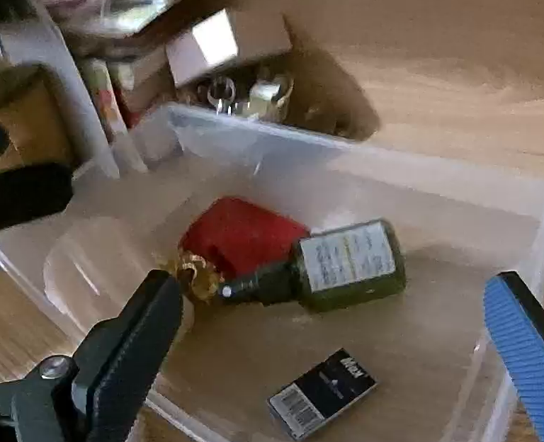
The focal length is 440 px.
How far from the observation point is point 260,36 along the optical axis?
0.308 metres

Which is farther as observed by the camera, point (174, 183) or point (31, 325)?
point (174, 183)

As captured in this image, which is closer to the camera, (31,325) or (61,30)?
(31,325)

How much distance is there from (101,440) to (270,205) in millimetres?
243

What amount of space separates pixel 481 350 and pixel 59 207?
200 mm

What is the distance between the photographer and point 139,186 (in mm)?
297

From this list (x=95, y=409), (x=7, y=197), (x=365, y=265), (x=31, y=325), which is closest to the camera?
(x=95, y=409)

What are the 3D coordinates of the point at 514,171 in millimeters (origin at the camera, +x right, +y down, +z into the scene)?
(185, -34, 297)

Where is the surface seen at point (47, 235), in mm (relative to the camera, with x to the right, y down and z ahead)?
(-137, 12, 242)

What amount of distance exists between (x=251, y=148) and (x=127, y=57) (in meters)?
0.137

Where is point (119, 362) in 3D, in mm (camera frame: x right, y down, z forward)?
(-31, 29, 81)

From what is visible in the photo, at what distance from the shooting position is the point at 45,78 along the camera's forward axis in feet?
1.057

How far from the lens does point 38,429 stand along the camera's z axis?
61mm

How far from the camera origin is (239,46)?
0.287m

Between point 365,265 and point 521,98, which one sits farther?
point 521,98

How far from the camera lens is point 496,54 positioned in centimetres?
26.4

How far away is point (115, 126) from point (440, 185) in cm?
26.3

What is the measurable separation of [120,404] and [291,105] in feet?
1.032

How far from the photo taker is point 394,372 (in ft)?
0.669

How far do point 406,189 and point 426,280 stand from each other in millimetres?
58

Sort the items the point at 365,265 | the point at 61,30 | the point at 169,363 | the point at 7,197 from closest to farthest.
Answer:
the point at 7,197, the point at 365,265, the point at 169,363, the point at 61,30

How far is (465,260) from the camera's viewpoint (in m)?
0.235

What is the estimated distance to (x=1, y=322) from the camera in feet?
0.892
